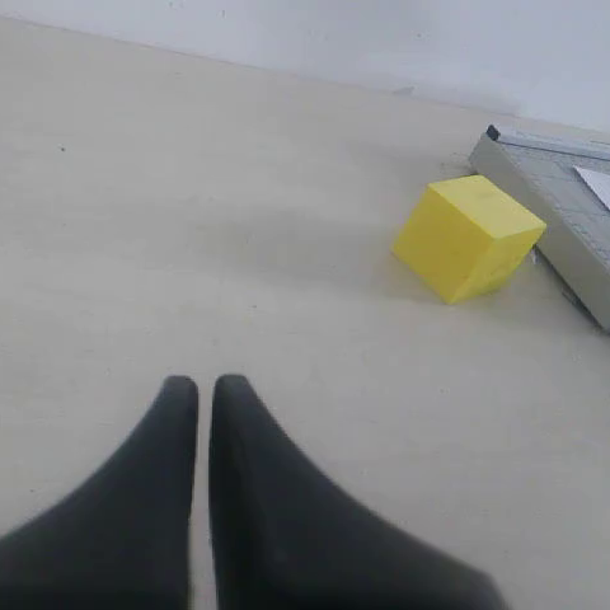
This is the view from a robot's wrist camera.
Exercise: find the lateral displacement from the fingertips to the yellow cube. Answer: Right 16 cm
